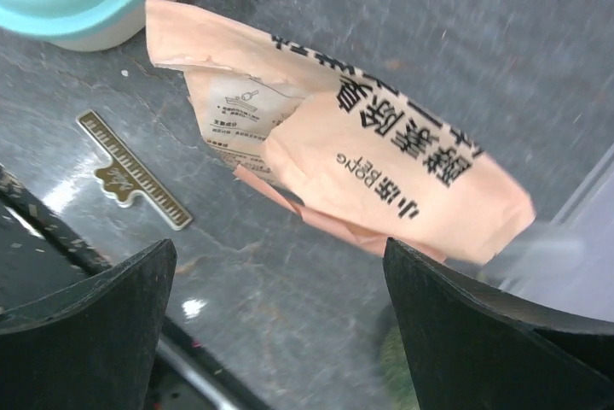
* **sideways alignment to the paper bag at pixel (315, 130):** Right 1.0 inches.
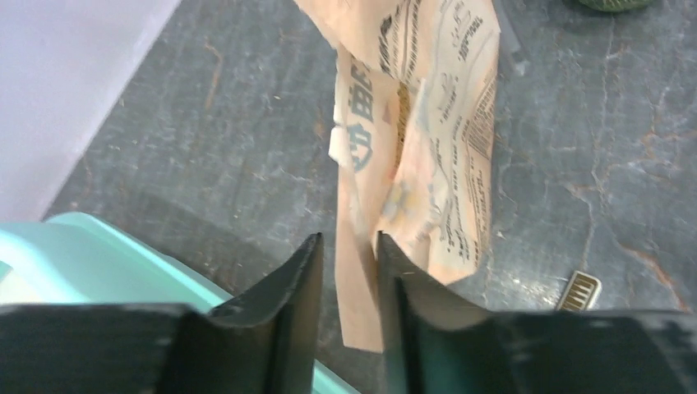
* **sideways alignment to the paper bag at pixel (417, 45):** Right 1.4 inches.
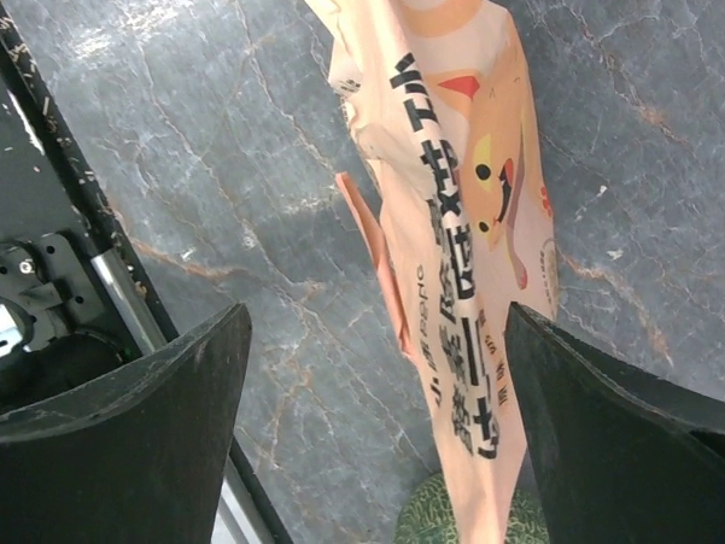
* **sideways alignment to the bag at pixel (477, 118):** Right 1.7 inches.
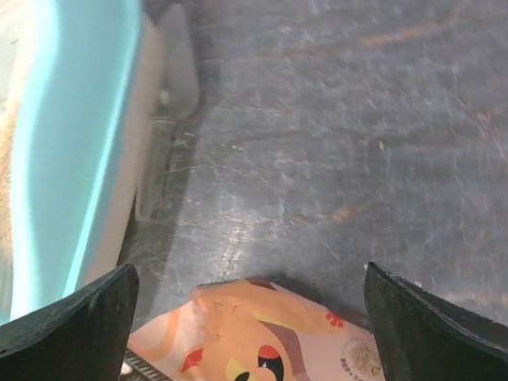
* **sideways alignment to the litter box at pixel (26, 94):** Left 7.2 inches.
